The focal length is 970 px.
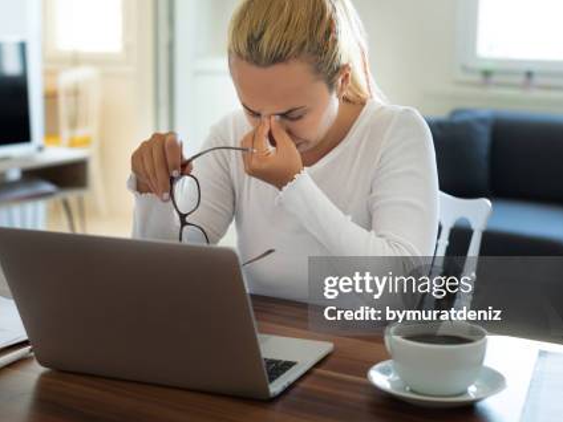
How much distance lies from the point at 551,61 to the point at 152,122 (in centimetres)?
194

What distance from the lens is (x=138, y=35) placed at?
519cm

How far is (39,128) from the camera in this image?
418cm

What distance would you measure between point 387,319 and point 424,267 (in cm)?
15

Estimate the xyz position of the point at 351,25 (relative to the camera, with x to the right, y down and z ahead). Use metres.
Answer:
(0.12, -0.32, 1.69)

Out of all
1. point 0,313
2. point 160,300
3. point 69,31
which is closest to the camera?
point 160,300

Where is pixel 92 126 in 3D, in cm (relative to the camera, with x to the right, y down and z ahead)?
(-109, -49, 554)

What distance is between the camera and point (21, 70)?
157 inches

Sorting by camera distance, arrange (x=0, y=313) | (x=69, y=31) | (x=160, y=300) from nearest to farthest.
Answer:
1. (x=160, y=300)
2. (x=0, y=313)
3. (x=69, y=31)

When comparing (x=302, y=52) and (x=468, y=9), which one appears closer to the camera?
(x=302, y=52)

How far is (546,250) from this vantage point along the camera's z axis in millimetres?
3434

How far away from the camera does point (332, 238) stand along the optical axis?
1.54 metres

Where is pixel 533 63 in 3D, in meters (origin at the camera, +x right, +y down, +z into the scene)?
(1.15, -0.68, 4.52)

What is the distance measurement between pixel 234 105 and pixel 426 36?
3.26 ft

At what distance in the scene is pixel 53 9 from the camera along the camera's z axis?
19.5 ft

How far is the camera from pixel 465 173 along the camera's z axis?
4.03 m

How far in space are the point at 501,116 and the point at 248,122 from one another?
8.78ft

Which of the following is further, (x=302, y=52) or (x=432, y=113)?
(x=432, y=113)

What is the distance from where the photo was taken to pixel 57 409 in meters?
1.11

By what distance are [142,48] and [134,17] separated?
0.81 meters

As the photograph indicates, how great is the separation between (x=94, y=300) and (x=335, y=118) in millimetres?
734

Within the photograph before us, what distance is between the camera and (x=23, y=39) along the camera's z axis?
398 cm

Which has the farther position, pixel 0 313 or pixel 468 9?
pixel 468 9
